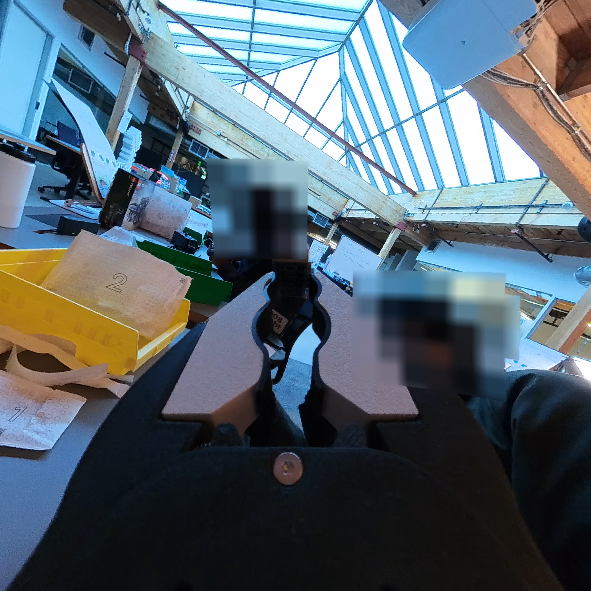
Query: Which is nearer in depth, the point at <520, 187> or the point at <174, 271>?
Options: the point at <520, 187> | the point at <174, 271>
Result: the point at <174, 271>
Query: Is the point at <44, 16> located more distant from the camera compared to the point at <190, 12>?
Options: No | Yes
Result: No
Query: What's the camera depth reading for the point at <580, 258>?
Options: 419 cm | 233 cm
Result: 419 cm
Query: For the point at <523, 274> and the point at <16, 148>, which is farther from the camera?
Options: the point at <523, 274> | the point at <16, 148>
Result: the point at <523, 274>
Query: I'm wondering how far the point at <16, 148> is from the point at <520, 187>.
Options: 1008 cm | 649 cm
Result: 649 cm
